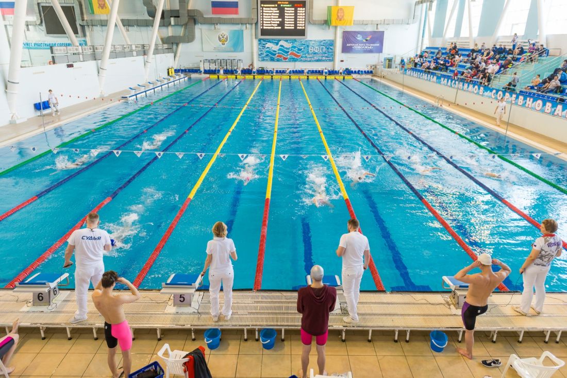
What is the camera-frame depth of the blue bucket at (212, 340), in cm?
354.9
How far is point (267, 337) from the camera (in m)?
3.549
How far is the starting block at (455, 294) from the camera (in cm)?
393.6
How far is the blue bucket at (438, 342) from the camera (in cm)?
355.7
